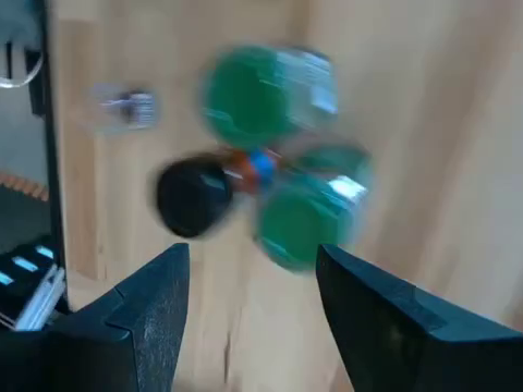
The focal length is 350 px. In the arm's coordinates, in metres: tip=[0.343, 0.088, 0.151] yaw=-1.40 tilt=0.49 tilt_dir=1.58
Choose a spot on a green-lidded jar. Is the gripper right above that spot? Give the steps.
Green-lidded jar: pixel (270, 90)
Going straight down, the gripper lands at: (302, 210)
Gap right in the picture ≈ -0.018 m
Gap up in the picture ≈ 0.051 m
Picture right, in the arm's axes = (cos(yaw), sin(yaw)) = (cos(-1.40), sin(-1.40)) = (0.170, -0.985)
Picture up, in the arm's axes = (-sin(yaw), cos(yaw)) = (0.985, 0.170)
Move = gap right × picture right + gap up × picture up = -0.018 × (0.170, -0.985) + 0.051 × (0.985, 0.170) = (0.047, 0.026) m
Target = tip + move = (0.343, 0.088) + (0.047, 0.026) = (0.390, 0.114) m
Length of the move = √(0.047² + 0.026²) = 0.054 m
Lined up (within 0.02 m)? 0.054 ≥ 0.02, so no
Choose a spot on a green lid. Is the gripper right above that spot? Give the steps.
Green lid: pixel (245, 96)
Going straight down, the gripper lands at: (302, 210)
Gap right in the picture ≈ -0.030 m
Gap up in the picture ≈ 0.049 m
Picture right, in the arm's axes = (cos(yaw), sin(yaw)) = (cos(-1.40), sin(-1.40)) = (0.170, -0.985)
Picture up, in the arm's axes = (-sin(yaw), cos(yaw)) = (0.985, 0.170)
Move = gap right × picture right + gap up × picture up = -0.030 × (0.170, -0.985) + 0.049 × (0.985, 0.170) = (0.043, 0.038) m
Target = tip + move = (0.343, 0.088) + (0.043, 0.038) = (0.386, 0.126) m
Length of the move = √(0.043² + 0.038²) = 0.057 m
Lined up (within 0.02 m)? 0.057 ≥ 0.02, so no
